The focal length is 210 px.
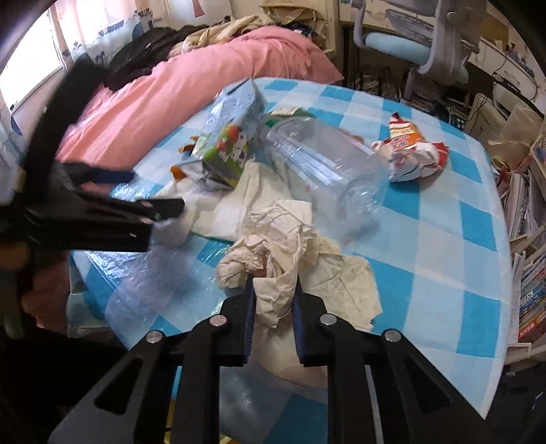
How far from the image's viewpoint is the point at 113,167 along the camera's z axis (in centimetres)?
22.9

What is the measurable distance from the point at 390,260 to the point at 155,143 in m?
0.344

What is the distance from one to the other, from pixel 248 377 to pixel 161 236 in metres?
0.132

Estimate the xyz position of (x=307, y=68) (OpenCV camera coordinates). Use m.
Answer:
(0.115, -0.531, 0.534)

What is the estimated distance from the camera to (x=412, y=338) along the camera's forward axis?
10.9cm

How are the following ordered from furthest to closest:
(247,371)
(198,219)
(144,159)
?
(144,159) > (198,219) > (247,371)

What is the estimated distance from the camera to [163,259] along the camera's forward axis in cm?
16.5

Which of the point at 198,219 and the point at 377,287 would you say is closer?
the point at 377,287

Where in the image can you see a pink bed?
(191, 89)

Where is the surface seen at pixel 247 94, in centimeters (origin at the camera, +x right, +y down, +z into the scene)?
(-2.7, -14.1, 18.5)

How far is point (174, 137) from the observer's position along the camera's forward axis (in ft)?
0.904

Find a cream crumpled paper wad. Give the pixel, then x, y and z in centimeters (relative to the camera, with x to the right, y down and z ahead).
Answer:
[277, 248], at (0.2, 1.1, 11.8)

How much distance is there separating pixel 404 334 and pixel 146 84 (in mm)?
682

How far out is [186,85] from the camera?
12.26 inches

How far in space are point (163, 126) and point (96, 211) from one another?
0.863 ft

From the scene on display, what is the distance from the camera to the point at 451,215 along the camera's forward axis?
158 mm

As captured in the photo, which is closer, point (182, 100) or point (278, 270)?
point (278, 270)

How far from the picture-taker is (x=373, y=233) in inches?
6.32

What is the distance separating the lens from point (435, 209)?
165 millimetres

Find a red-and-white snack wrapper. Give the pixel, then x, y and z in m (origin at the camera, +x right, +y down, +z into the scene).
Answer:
(410,150), at (0.130, -0.075, 0.158)
